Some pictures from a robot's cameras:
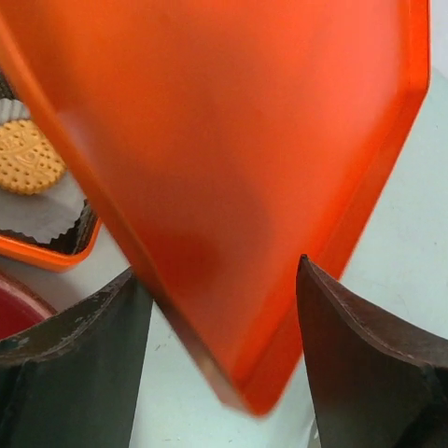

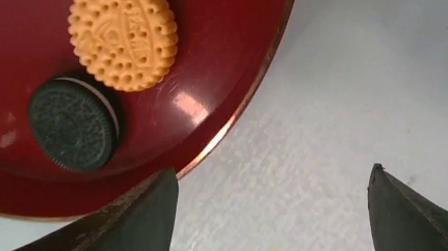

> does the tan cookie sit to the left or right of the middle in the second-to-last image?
left
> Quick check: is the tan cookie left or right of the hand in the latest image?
left
